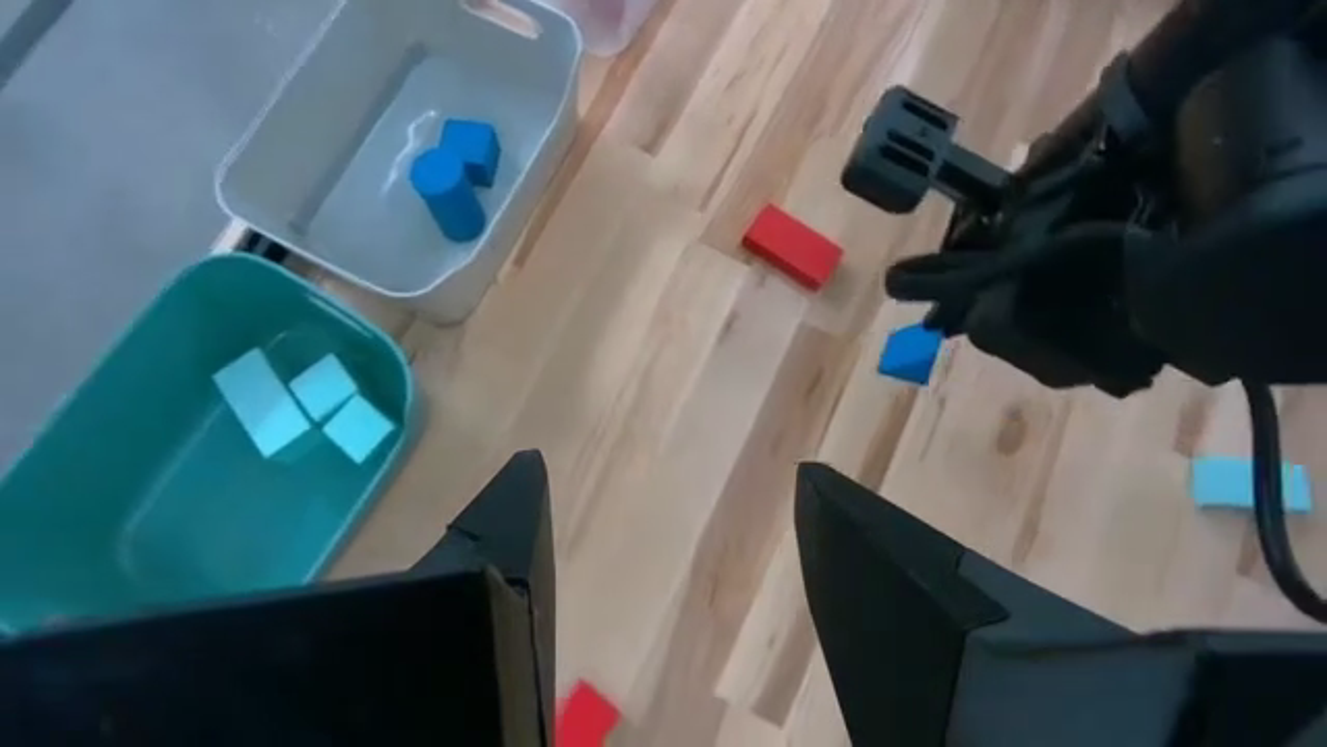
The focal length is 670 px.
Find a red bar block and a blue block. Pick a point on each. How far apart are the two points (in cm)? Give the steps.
Red bar block: at (780, 239), depth ≈ 43.0 cm
Blue block: at (467, 137), depth ≈ 41.6 cm
Difference across the image ≈ 20.6 cm
Depth difference = 43.0 - 41.6 = 1.4 cm
Straight-line distance = √(difference across the image² + depth difference²) = √(20.6² + 1.4²) = 20.6 cm
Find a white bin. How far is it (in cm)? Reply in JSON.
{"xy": [411, 63], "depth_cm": 45.1}
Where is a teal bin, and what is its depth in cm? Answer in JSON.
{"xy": [154, 517], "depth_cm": 38.6}
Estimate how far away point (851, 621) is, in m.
0.079
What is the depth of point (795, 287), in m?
0.438
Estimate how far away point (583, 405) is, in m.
0.414
